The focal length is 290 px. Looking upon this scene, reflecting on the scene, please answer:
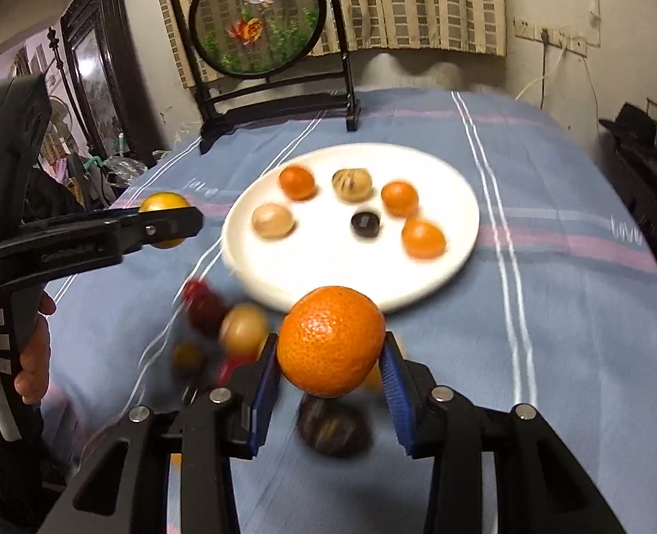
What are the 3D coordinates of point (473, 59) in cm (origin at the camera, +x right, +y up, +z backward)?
(54.9, 79.6, -77.8)

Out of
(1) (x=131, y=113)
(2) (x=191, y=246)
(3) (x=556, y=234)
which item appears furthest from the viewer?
(1) (x=131, y=113)

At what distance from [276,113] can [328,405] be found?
58.4 cm

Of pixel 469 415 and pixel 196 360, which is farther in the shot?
pixel 196 360

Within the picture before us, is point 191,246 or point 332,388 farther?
point 191,246

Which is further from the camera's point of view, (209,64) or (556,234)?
(209,64)

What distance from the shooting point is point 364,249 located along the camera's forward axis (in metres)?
0.267

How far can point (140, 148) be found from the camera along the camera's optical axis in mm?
1301

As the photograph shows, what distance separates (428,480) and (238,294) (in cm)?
22.2

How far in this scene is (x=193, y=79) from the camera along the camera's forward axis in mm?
502

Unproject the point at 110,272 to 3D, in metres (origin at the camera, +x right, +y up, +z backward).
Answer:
(-0.316, -0.008, -0.329)

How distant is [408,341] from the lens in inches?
7.70

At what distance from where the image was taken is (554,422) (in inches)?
4.94

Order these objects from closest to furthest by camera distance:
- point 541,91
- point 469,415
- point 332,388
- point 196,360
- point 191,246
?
1. point 469,415
2. point 332,388
3. point 196,360
4. point 191,246
5. point 541,91

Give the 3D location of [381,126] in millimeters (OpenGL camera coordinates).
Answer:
(95, 254, -468)

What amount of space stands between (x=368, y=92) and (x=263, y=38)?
1.008ft

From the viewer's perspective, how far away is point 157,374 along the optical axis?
8.31 inches

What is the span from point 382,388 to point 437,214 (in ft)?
0.592

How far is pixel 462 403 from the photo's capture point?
6.9 cm

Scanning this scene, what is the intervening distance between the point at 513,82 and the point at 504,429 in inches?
49.05

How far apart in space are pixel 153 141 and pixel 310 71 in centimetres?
106.3

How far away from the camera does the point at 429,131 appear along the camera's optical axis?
414 millimetres

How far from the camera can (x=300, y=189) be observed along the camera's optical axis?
0.320 m
